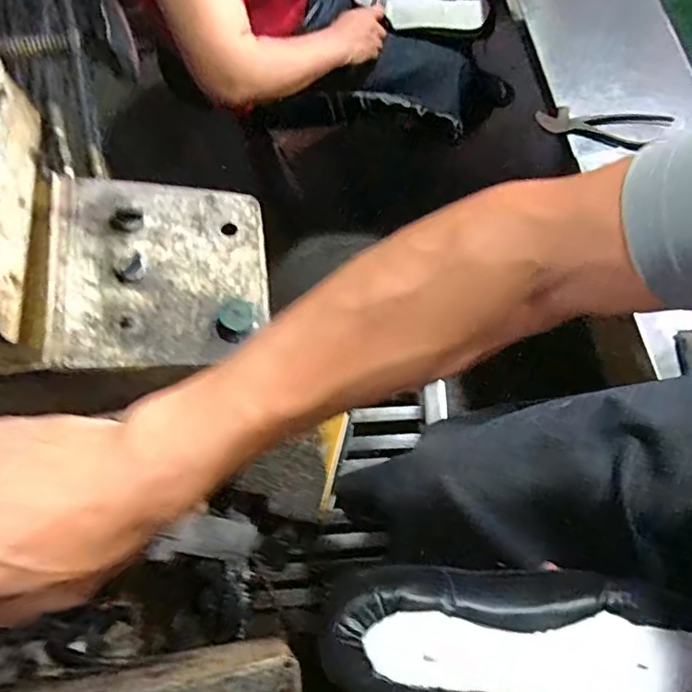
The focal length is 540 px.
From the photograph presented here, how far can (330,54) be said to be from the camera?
2.978ft

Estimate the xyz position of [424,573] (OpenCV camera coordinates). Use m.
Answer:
(0.056, 0.156, 0.373)

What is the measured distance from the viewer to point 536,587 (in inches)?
14.20

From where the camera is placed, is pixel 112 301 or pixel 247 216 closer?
pixel 112 301

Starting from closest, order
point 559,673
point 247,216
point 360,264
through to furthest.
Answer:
point 360,264 < point 559,673 < point 247,216

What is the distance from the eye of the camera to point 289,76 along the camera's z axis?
861 mm

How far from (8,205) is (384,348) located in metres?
0.361

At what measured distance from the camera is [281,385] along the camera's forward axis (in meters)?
0.283

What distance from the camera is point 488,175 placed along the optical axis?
1.203 meters

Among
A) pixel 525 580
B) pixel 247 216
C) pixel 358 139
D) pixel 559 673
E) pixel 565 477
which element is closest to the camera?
pixel 559 673

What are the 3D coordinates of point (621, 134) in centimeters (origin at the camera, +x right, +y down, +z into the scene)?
(41.0, -31.3, 75.3)

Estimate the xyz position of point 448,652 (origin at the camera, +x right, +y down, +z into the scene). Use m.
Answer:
(0.067, 0.193, 0.342)

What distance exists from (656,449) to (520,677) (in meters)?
0.283

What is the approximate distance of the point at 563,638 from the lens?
0.337 metres

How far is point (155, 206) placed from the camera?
689mm

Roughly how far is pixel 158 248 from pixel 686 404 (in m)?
0.604

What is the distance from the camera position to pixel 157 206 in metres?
0.691

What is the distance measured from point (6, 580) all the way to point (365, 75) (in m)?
1.022

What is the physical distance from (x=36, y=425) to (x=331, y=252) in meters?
1.202

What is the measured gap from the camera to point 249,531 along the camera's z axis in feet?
1.992

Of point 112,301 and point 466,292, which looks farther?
point 112,301

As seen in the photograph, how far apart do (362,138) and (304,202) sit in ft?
0.796
